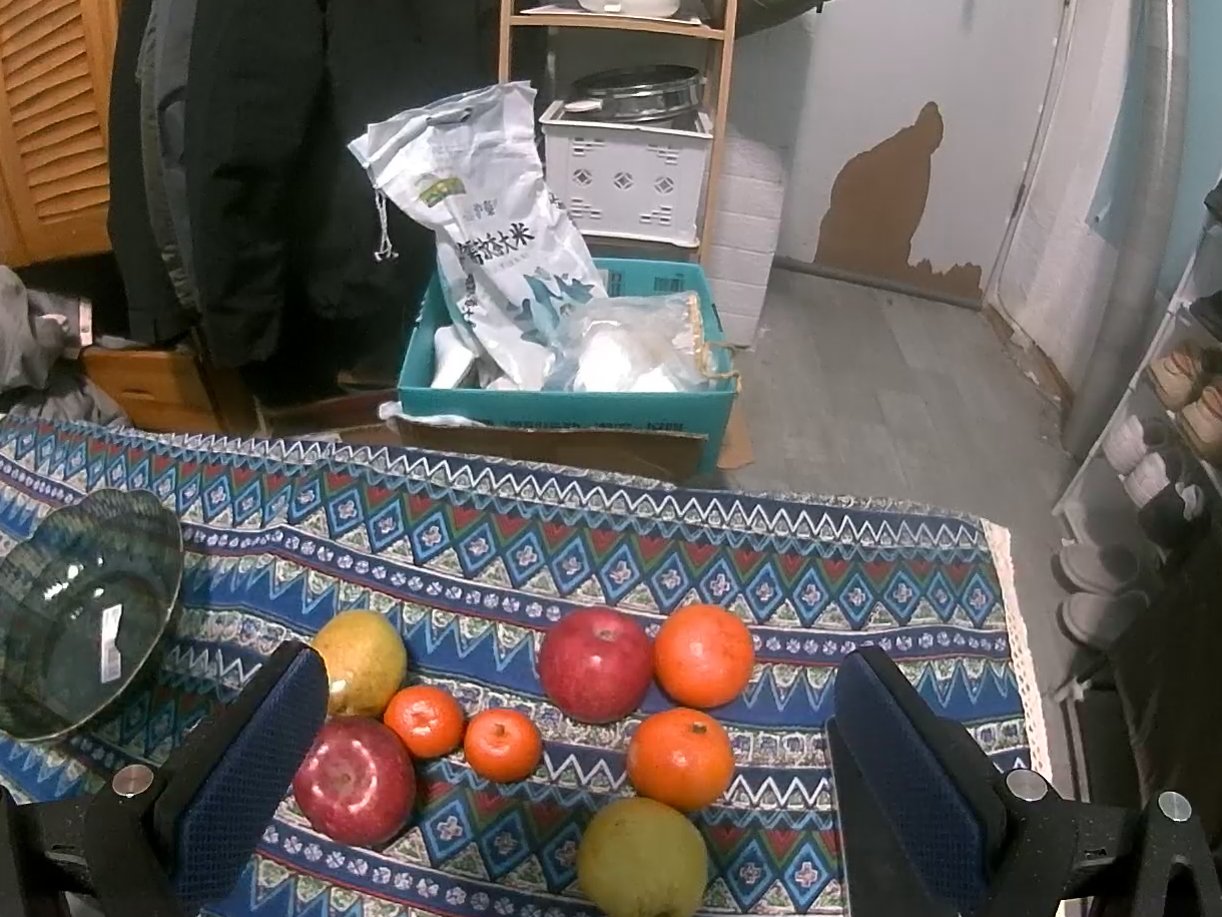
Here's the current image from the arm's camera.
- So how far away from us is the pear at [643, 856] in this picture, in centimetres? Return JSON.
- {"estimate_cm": 25.9}
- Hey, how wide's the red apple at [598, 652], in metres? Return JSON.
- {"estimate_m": 0.068}
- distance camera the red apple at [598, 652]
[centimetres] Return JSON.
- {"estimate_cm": 34.5}
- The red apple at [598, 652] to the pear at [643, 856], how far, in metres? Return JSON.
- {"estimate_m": 0.122}
